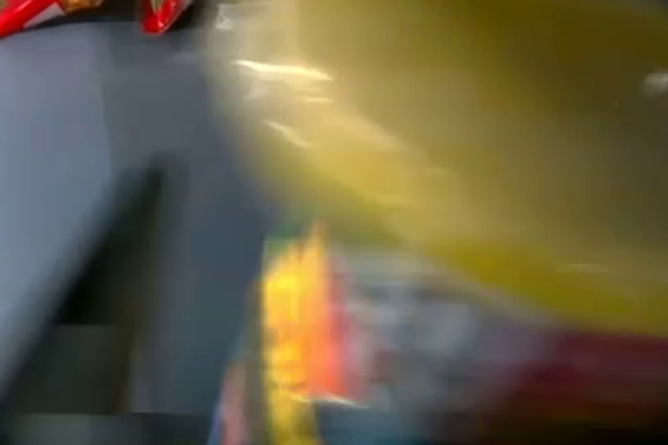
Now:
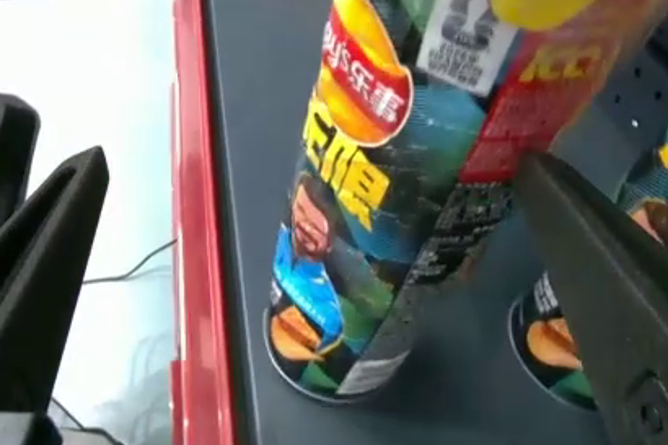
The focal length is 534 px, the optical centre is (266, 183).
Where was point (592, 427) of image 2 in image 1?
out of view
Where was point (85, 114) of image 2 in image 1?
out of view
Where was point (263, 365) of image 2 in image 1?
out of view
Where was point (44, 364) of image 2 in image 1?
on the gripper
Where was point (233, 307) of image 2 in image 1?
out of view
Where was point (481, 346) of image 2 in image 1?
out of view
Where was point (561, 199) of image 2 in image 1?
on the gripper
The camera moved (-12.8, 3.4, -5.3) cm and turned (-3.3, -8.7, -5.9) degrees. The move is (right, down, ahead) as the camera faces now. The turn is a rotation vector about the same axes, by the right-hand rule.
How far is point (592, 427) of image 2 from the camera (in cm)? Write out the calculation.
In image 1: out of view, so can't triangulate
Depth ≈ 24.4 cm
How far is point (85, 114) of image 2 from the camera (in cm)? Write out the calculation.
In image 1: out of view, so can't triangulate
Depth ≈ 155.2 cm
